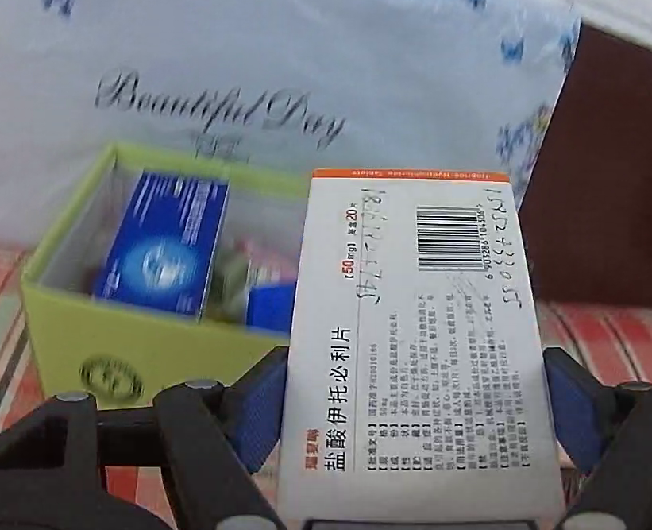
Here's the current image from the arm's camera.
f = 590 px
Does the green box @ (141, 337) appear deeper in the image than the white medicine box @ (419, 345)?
Yep

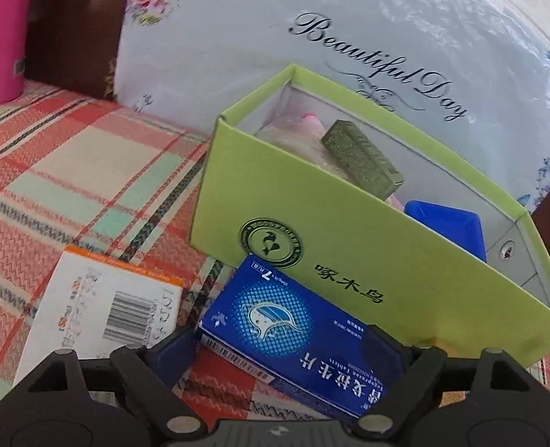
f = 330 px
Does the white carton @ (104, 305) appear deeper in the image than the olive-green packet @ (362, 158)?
Nope

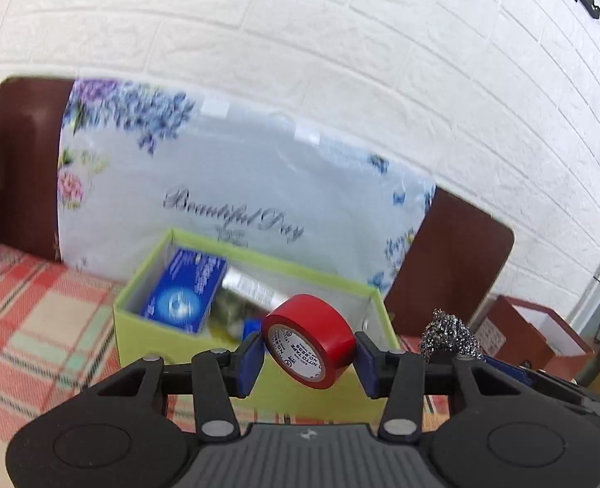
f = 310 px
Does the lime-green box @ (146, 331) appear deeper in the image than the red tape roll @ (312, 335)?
Yep

